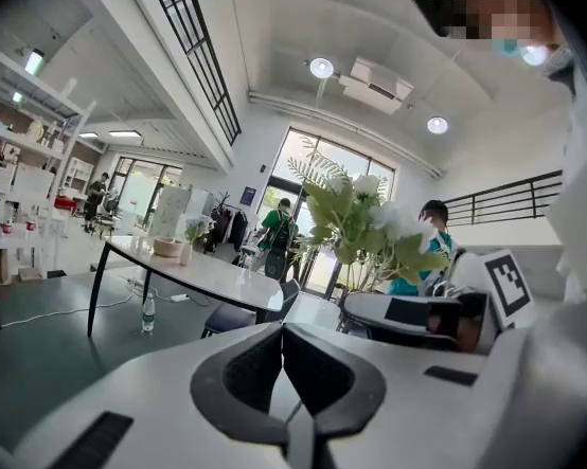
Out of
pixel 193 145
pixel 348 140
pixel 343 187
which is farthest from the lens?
pixel 348 140

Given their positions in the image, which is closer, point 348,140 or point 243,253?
point 243,253

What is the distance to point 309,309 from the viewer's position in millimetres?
3185

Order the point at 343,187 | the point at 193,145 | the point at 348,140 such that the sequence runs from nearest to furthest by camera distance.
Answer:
the point at 343,187 < the point at 193,145 < the point at 348,140

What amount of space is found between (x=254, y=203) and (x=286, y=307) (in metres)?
3.463

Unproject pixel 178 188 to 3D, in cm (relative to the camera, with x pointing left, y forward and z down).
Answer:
(284.5, 338.2, -118.8)

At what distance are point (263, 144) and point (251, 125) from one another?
75.2 centimetres

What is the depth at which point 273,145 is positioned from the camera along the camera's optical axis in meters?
4.079

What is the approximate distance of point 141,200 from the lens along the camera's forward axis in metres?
3.653

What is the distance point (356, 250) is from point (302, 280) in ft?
13.613

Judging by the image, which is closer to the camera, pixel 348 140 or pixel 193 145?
pixel 193 145

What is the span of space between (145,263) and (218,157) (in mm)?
3386

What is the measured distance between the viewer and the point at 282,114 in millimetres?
4141

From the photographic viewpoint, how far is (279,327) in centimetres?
9.2

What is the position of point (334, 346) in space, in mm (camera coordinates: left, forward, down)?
(-21, 69, 56)

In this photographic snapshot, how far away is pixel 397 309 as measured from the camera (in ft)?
0.369

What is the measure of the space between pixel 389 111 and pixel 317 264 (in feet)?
15.295

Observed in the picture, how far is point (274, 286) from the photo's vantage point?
1120 millimetres

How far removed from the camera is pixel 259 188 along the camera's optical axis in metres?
3.983

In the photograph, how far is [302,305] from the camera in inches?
129.63

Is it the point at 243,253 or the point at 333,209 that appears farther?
the point at 243,253

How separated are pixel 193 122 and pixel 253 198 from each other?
221.8cm

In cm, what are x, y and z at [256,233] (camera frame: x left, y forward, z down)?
(86.0, 370.4, -2.9)
